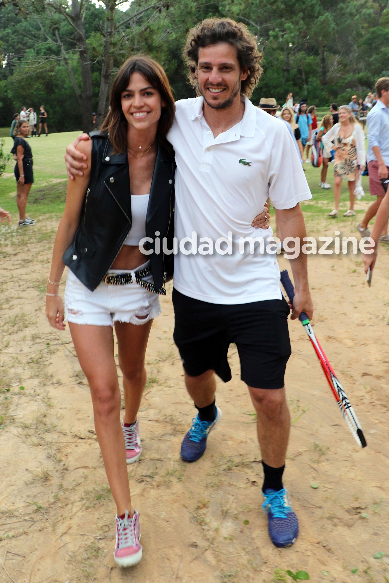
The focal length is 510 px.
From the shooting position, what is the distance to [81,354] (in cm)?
246

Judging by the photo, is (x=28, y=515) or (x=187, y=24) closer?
(x=28, y=515)

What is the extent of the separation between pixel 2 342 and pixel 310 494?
3277 mm

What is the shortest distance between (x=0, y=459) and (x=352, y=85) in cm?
4855

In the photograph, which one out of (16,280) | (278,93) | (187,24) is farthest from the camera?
(278,93)

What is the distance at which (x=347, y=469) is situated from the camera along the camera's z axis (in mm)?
3076

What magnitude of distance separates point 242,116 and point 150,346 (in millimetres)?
2788

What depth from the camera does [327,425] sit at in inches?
139

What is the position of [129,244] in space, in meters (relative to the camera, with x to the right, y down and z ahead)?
(-0.32, -0.24, 2.55)

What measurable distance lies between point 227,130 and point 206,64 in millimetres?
333

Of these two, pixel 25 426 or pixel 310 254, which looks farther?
pixel 310 254

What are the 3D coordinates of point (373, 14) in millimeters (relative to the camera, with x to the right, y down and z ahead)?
(18118, -28121, 51688)

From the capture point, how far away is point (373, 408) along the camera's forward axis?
3719mm

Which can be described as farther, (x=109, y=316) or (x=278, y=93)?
(x=278, y=93)

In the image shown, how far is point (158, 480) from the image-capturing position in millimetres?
3053

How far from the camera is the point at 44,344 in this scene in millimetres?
4871

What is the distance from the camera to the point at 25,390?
406 cm

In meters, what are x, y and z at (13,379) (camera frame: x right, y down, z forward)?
(-1.50, 0.73, 4.23)

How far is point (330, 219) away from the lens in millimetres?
9016

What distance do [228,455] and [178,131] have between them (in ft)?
6.54

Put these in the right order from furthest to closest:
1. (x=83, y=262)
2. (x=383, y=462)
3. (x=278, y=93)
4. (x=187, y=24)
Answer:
(x=278, y=93), (x=187, y=24), (x=383, y=462), (x=83, y=262)

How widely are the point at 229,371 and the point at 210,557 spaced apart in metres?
0.92

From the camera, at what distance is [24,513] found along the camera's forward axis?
2809 mm
